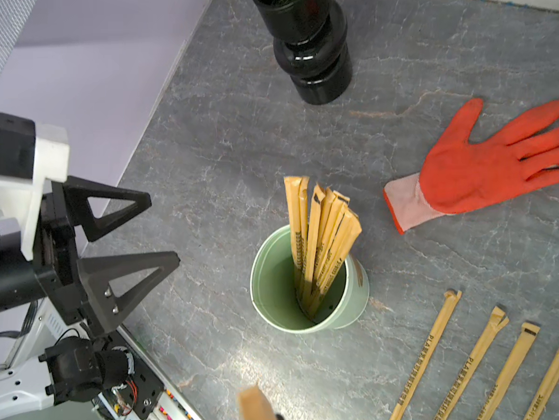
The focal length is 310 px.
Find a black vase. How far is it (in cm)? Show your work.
Position in the image: (305, 22)
Opposite edges: (274, 49), (346, 21)
Apparent size = sqrt((346 - 274)**2 + (49 - 21)**2) = 77 px
Physical size ~ 9.7 cm
Distance = focal length * physical size / apparent size = 310 * 9.7 / 77 = 39.1 cm
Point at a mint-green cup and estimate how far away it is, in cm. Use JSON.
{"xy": [274, 301], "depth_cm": 37.6}
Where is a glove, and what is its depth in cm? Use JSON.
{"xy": [468, 178], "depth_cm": 39.0}
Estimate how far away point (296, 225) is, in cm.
31.5
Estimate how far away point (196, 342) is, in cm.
53.4
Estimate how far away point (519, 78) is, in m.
0.394
